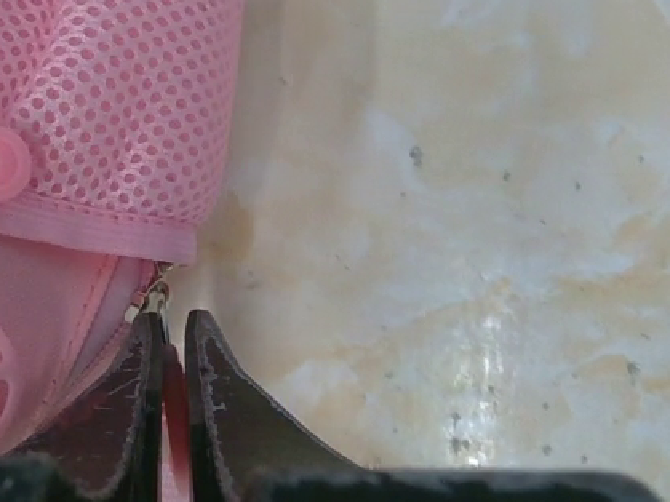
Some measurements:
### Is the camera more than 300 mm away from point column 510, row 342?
No

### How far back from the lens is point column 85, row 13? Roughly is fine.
131 mm.

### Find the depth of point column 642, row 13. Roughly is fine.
Roughly 208 mm from the viewpoint.

